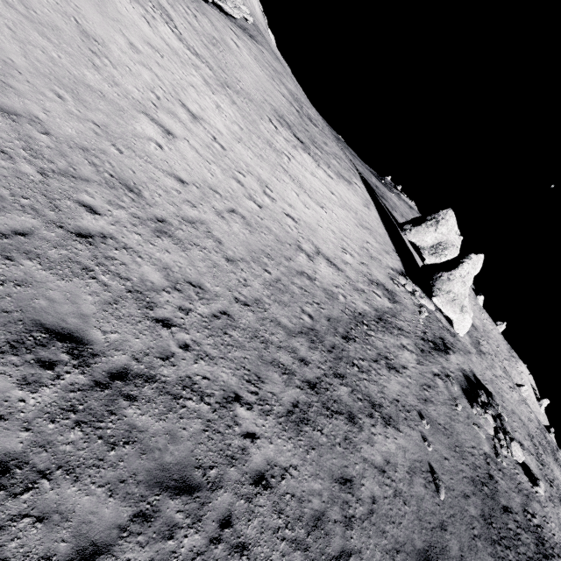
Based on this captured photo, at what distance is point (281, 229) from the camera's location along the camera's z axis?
16359mm

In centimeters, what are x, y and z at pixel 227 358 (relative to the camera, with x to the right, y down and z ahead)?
(-173, 253, 913)

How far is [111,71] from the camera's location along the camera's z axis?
473 inches

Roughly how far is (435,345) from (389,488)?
542 inches

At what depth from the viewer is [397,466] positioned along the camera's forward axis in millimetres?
11531

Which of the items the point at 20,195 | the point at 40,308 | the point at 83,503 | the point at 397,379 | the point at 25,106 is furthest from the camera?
the point at 397,379

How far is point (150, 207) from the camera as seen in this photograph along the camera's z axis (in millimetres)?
10250

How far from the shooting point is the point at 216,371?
8586mm

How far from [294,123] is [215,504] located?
29236 mm

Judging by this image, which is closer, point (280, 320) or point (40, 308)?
point (40, 308)

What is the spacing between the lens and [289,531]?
24.0 ft

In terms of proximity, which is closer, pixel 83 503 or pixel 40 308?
pixel 83 503

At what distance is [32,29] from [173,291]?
10541mm

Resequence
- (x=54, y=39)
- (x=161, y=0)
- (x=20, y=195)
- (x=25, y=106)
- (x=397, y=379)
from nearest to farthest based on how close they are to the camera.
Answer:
(x=20, y=195), (x=25, y=106), (x=54, y=39), (x=397, y=379), (x=161, y=0)

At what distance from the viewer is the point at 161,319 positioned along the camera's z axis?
8.28m

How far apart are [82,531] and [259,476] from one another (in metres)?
4.13

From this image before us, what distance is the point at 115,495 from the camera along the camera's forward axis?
17.5ft

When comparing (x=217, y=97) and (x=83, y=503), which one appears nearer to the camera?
(x=83, y=503)

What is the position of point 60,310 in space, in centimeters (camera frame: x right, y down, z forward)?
(-504, 69, 644)

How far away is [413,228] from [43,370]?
3948 cm

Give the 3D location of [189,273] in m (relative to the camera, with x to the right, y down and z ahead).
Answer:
(-3.23, -0.23, 9.99)

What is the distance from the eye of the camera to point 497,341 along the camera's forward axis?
74.2 m

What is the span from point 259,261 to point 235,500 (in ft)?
29.6
